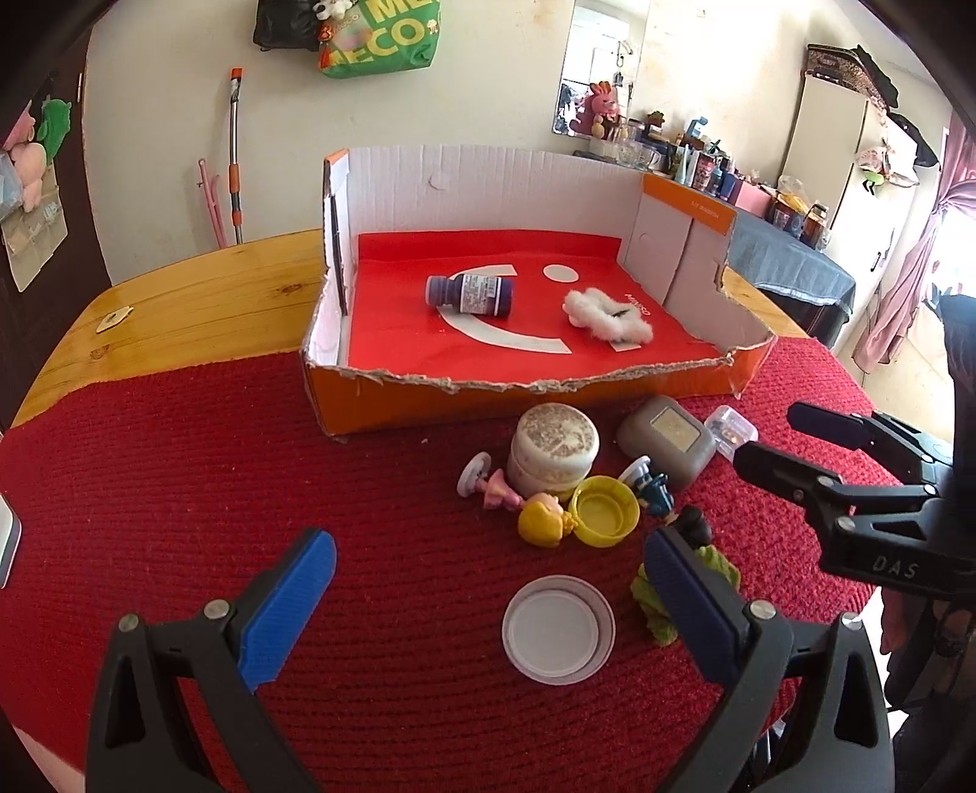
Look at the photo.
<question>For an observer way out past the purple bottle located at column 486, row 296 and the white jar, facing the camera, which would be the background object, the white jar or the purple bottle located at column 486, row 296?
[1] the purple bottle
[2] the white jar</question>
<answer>[2] the white jar</answer>
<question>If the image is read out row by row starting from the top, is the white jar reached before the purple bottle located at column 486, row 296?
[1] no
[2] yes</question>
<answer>[1] no</answer>
